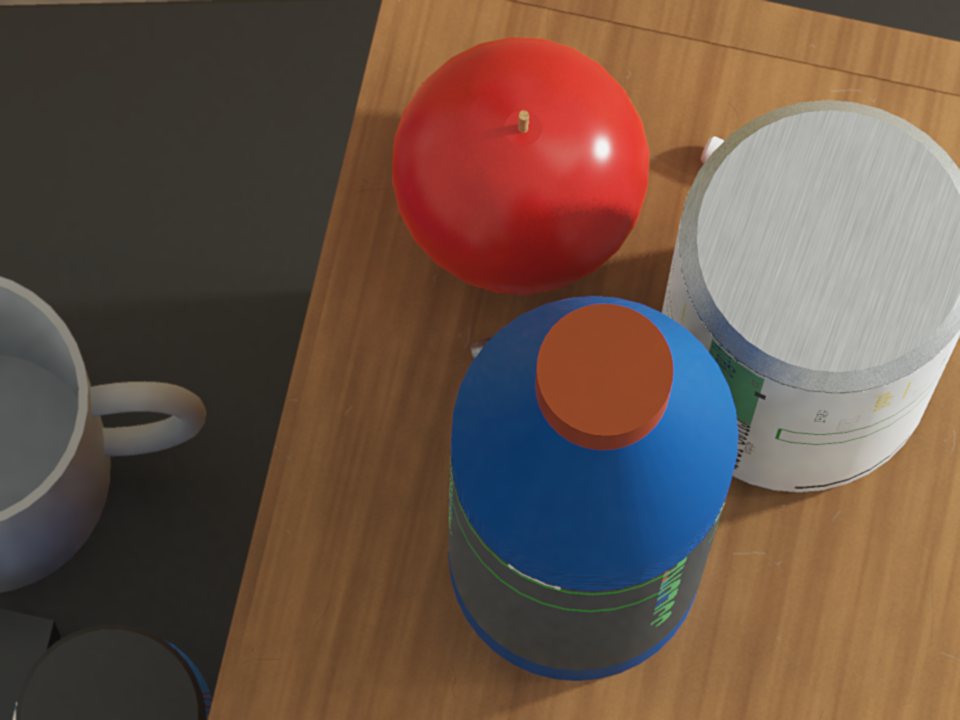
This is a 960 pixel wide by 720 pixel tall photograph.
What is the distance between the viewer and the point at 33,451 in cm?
141.7

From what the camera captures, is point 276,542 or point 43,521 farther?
point 43,521

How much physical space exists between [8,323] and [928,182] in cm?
49.2

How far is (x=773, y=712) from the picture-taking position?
1.049 meters

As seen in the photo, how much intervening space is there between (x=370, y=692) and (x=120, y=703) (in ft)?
0.828

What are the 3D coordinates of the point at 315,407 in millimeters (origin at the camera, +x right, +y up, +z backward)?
(-44, -13, -1070)

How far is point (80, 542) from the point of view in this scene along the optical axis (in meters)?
1.407

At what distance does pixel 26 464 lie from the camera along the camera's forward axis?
1.416 metres

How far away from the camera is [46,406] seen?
1.422 meters

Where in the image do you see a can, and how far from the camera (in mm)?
[822,286], 965 mm

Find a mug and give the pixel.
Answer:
(47, 430)

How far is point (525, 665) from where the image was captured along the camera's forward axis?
1045 millimetres

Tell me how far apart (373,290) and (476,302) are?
0.091 feet

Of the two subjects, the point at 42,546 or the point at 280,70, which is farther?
the point at 280,70

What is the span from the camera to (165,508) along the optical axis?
4.648ft

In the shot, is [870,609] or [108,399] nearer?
[870,609]

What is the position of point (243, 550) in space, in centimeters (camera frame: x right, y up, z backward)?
(-8.3, -6.7, -141.3)

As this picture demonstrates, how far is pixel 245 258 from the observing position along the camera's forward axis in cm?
144.2

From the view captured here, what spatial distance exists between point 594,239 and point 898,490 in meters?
0.109
